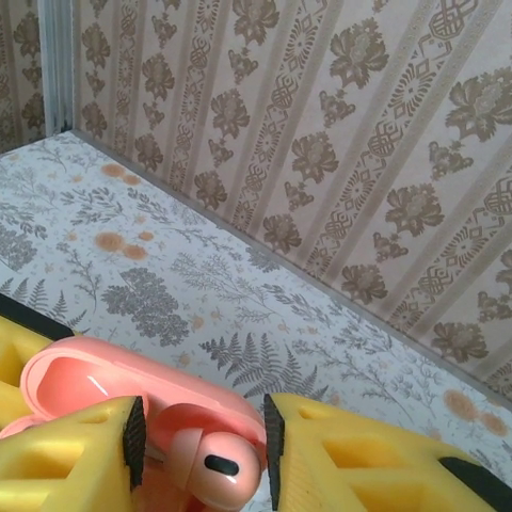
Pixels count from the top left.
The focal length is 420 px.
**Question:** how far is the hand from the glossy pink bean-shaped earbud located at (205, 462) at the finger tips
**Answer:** 13 mm

